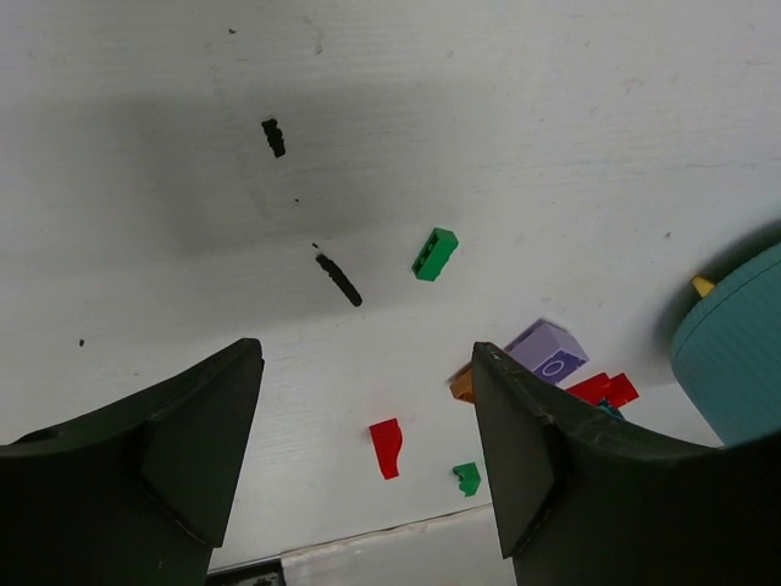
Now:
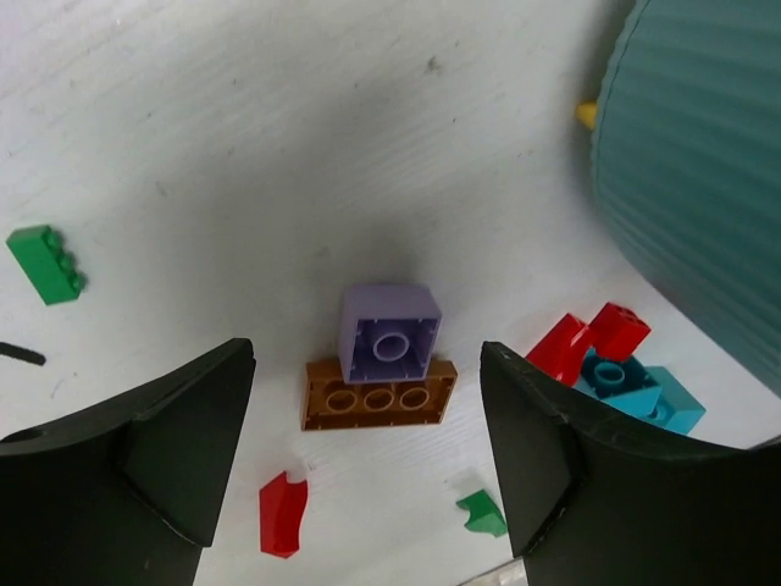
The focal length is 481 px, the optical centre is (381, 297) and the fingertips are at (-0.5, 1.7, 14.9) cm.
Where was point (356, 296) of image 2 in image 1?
[542, 330]
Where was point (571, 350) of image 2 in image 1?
[598, 394]
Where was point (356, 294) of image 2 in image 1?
[542, 329]
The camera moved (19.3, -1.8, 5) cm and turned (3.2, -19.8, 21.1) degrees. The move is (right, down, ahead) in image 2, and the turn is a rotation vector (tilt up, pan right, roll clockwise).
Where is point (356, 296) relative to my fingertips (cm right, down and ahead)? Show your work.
In image 1: (542, 330)
Lens distortion: small
Without the rotation = (542, 330) rotated by (-3.2, 19.8, -21.1) degrees = (764, 258)
Shift in x = 764 - 356 = 408 px
Pixels from centre = 764 - 381 = 383 px
Depth = (focal length * move right - pixels from centre * move ahead) / shift = (481 * 19.3 - 383 * 5) / 408 = (9283.3 - 1915) / 408 = 7368.3 / 408 = 18.1 cm
Right of the camera = (x - centre x) * depth / focal length = (356 - 381) * 18.1 / 481 = -0.9 cm
Down from the camera = (y - centre y) * depth / focal length = (296 - 297) * 18.1 / 481 = 0.0 cm
Offset = (right, down, depth) - fingertips = (-0.9, 0.0, 18.1) - (-0.5, 1.7, 14.9) = (-0.4, -1.7, 3.2) cm
Would closing now pinch that exact spot? no
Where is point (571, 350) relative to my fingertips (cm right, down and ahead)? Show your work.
In image 1: (598, 394)
Lens distortion: small
Without the rotation = (598, 394) rotated by (-3.2, 19.8, -21.1) degrees = (883, 307)
Shift in x = 883 - 571 = 312 px
Pixels from centre = 883 - 381 = 502 px
Depth = (focal length * move right - pixels from centre * move ahead) / shift = (481 * 19.3 - 502 * 5) / 312 = (9283.3 - 2510) / 312 = 6773.3 / 312 = 21.7 cm
Right of the camera = (x - centre x) * depth / focal length = (571 - 381) * 21.7 / 481 = 8.6 cm
Down from the camera = (y - centre y) * depth / focal length = (350 - 297) * 21.7 / 481 = 2.4 cm
Offset = (right, down, depth) - fingertips = (8.6, 2.4, 21.7) - (-0.5, 1.7, 14.9) = (9.1, 0.7, 6.8) cm
Would closing now pinch that exact spot? no
